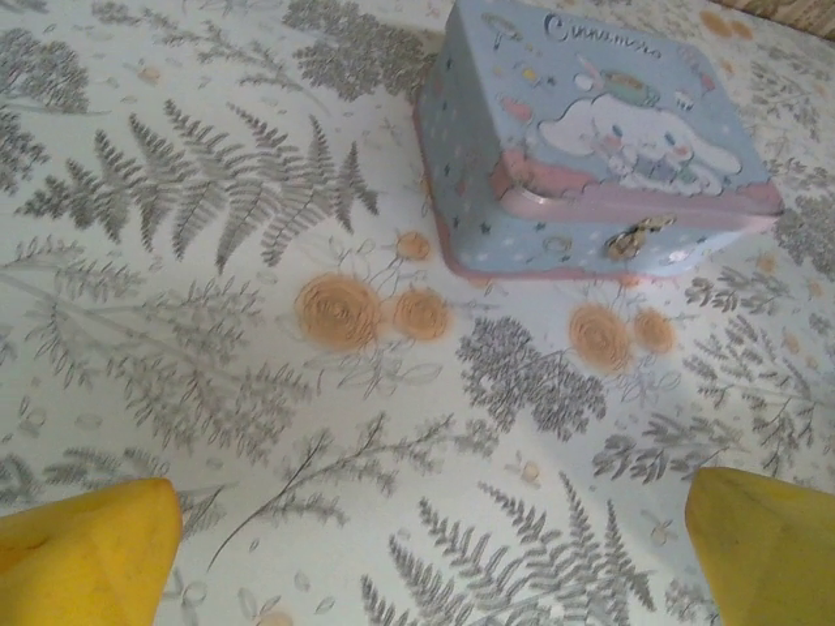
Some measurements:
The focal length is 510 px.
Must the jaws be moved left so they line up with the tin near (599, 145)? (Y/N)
N
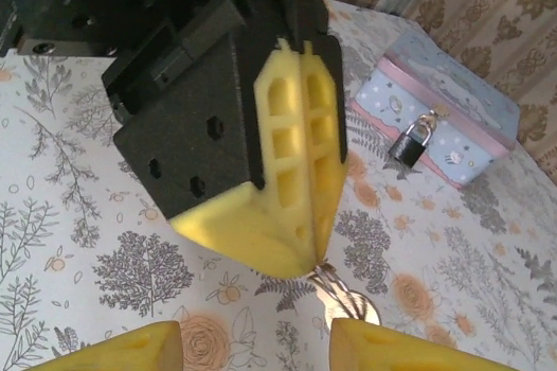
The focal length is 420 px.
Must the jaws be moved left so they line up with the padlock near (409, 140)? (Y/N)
N
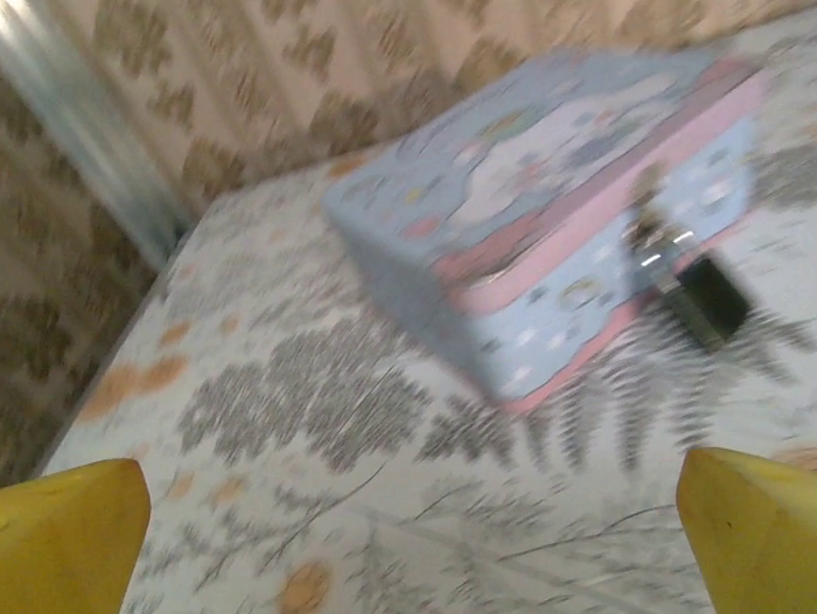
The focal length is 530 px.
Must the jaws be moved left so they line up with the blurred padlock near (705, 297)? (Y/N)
N
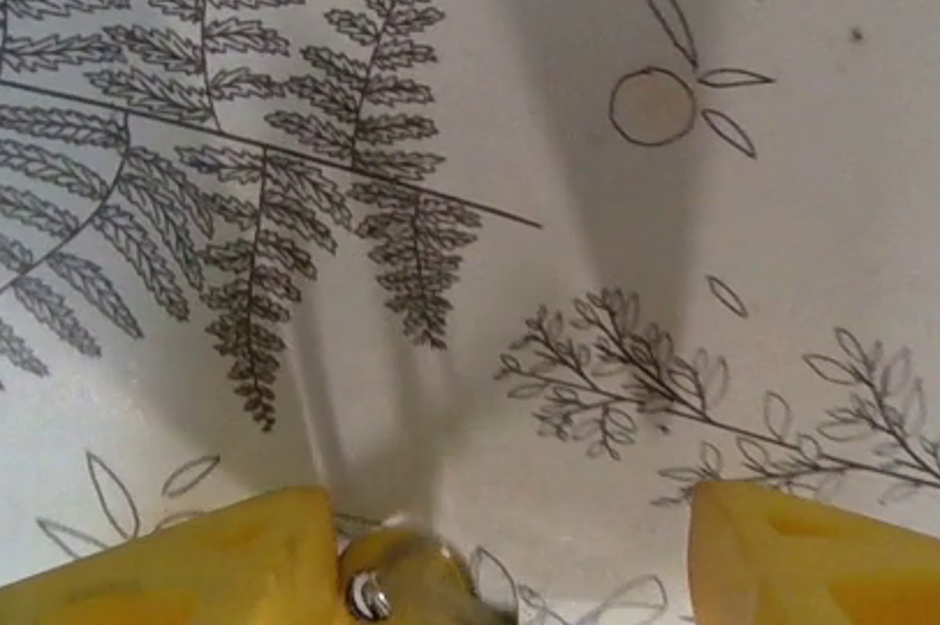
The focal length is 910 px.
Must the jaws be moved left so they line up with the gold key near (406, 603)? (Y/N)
Y
